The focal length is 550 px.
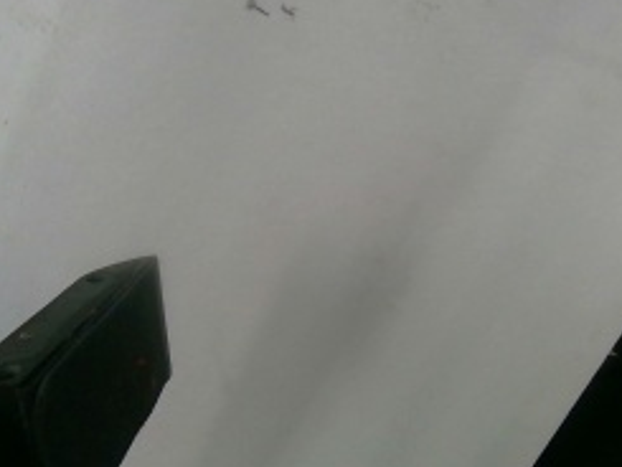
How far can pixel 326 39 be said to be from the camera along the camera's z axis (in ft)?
0.650

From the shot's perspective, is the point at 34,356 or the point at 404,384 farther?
the point at 404,384

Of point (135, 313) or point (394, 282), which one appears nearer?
point (135, 313)

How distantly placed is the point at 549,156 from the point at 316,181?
92mm

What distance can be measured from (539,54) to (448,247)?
80mm

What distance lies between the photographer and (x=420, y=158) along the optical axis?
0.681ft

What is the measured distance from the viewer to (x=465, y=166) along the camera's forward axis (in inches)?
8.23

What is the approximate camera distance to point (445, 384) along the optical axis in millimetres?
224

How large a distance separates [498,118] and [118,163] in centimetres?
14.1

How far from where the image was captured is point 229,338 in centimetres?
21.6

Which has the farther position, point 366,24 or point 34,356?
point 366,24

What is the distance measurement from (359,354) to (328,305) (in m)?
0.024

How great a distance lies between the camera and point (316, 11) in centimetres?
19.6

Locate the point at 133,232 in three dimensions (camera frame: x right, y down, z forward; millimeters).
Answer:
(-65, 0, 207)

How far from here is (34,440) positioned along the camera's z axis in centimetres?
5.8

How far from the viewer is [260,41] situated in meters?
0.197

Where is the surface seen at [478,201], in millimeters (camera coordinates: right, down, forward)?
(65, -12, 212)

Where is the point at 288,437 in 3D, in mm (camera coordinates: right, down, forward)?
(-9, 84, 225)

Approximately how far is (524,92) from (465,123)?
25 mm

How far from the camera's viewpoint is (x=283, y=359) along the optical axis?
0.718 ft
